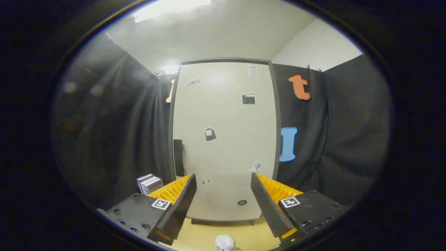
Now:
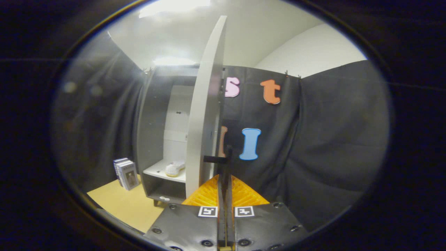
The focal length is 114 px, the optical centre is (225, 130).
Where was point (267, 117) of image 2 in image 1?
[301, 114]
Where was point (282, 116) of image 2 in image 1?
[314, 111]
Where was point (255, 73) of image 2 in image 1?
[279, 69]
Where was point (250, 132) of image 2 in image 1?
[287, 131]
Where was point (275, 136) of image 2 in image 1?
[310, 133]
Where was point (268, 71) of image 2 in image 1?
[291, 67]
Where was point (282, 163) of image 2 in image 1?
[317, 159]
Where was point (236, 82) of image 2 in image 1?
hidden
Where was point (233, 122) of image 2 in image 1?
hidden
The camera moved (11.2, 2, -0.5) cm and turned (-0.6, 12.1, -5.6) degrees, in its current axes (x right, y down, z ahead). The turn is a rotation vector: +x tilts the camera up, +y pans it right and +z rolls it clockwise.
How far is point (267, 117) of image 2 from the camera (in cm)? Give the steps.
Match in image 1: (301, 114)
Lens distortion: too large to triangulate
Depth ≈ 97.0 cm
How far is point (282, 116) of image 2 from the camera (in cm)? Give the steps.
Match in image 1: (314, 111)
Lens distortion: too large to triangulate
Depth ≈ 96.2 cm
